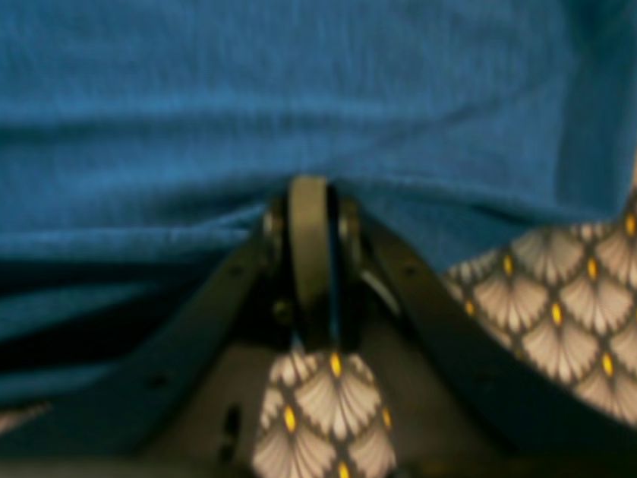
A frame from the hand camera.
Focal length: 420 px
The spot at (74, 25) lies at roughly 180 mm from the camera.
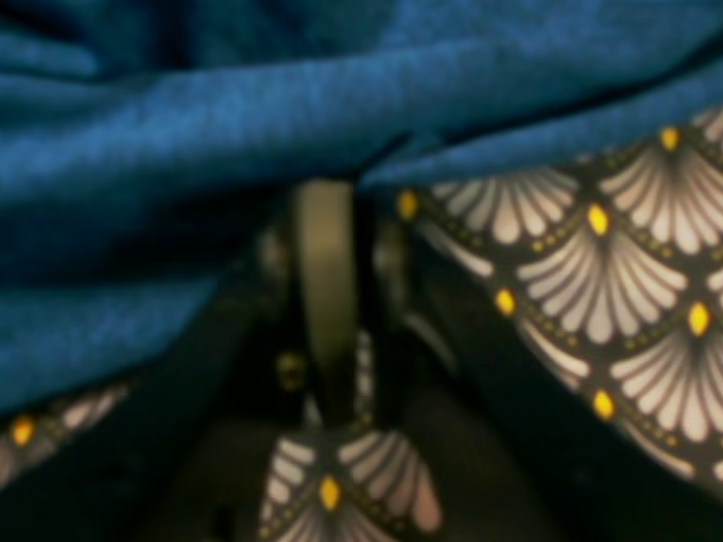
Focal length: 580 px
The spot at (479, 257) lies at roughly 117 mm from the camera.
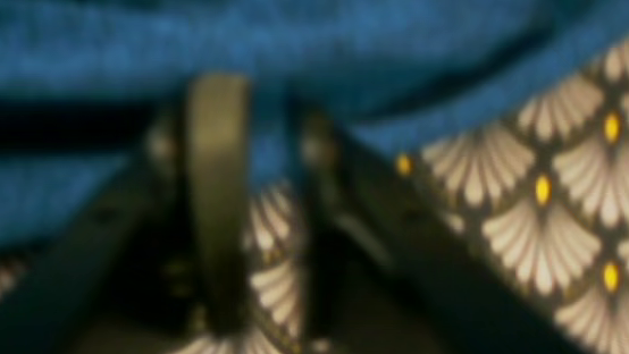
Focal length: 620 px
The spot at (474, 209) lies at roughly 159 mm from the camera.
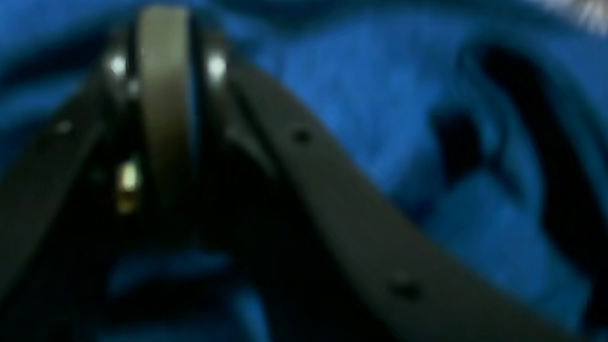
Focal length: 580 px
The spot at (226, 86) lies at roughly 94 mm from the camera.
